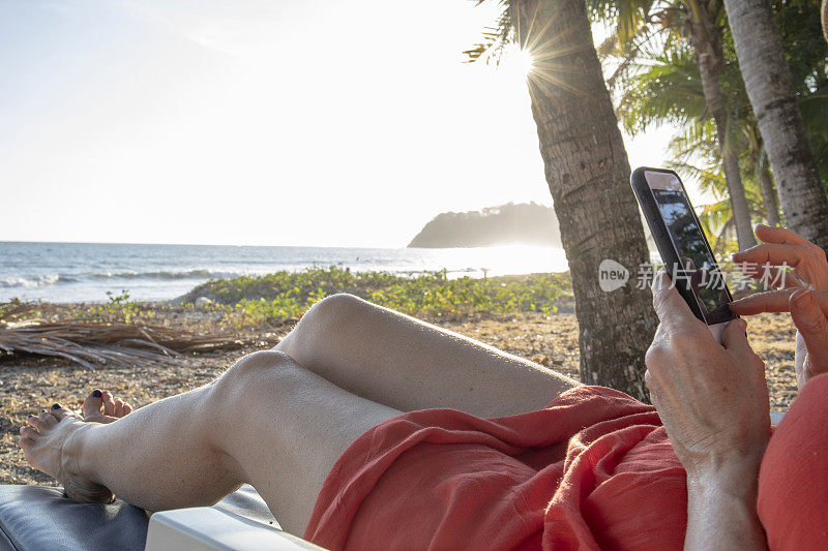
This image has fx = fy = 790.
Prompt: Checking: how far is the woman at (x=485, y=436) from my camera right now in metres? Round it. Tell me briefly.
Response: 1.19 m.

